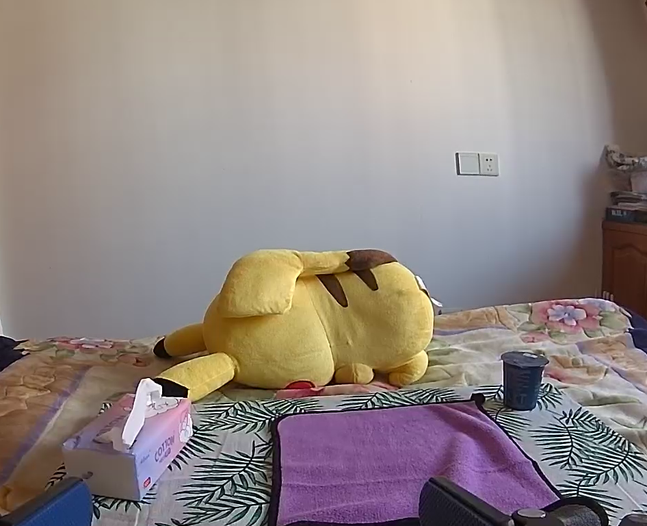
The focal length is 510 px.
distance from camera to the point at (x=98, y=403) = 0.69 m.
nearer the camera, the point at (x=308, y=138) or the point at (x=598, y=512) = The point at (x=598, y=512).
the point at (x=444, y=326) range from camera = 1.06 m.
